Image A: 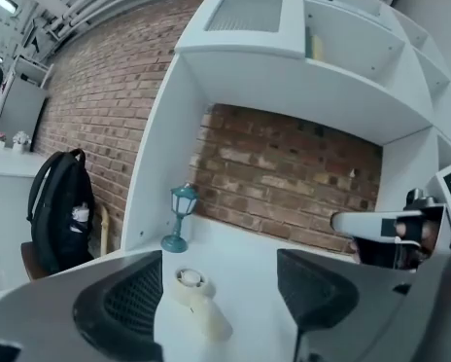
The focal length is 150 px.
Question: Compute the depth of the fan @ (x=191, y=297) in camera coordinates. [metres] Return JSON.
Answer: {"result_m": 0.20}

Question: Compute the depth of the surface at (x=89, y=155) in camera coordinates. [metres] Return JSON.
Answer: {"result_m": 0.74}

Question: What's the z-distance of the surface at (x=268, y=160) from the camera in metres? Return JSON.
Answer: {"result_m": 0.55}

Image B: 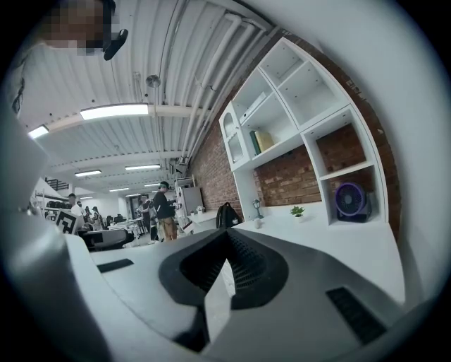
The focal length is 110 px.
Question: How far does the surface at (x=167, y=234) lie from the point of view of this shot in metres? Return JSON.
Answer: {"result_m": 2.06}

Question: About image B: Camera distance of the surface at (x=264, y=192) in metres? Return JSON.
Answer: {"result_m": 1.16}

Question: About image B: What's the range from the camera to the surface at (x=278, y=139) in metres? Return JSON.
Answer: {"result_m": 0.86}

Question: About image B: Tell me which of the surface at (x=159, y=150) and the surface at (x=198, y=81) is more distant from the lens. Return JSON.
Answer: {"result": "surface at (x=159, y=150)"}

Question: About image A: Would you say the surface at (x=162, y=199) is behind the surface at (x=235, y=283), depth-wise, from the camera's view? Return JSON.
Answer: {"result": true}

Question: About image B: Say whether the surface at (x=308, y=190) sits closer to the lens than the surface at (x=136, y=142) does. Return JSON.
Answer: {"result": true}

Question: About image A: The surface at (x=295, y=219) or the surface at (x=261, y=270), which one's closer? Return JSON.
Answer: {"result": "surface at (x=261, y=270)"}

